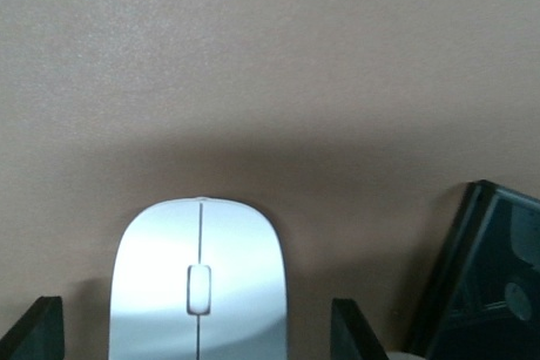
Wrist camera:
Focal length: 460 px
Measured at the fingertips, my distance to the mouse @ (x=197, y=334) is 19 mm.
